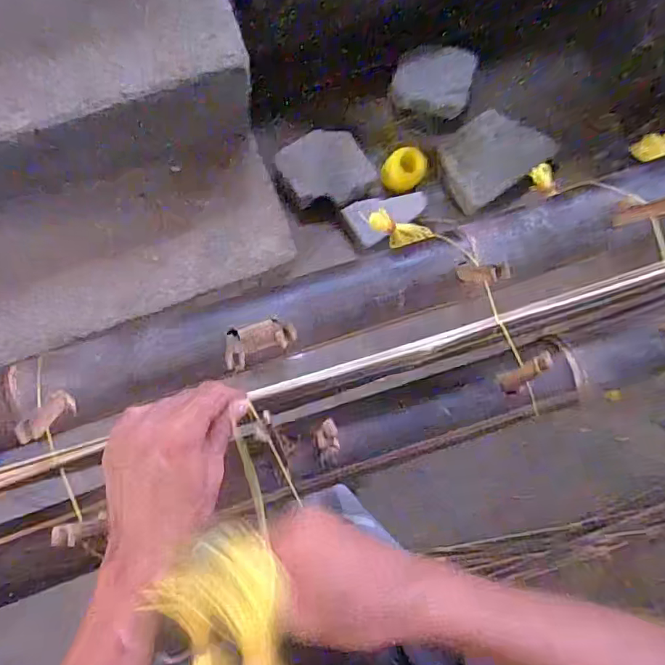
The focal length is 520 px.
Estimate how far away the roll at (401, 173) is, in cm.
133.7
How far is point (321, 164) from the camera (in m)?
1.308
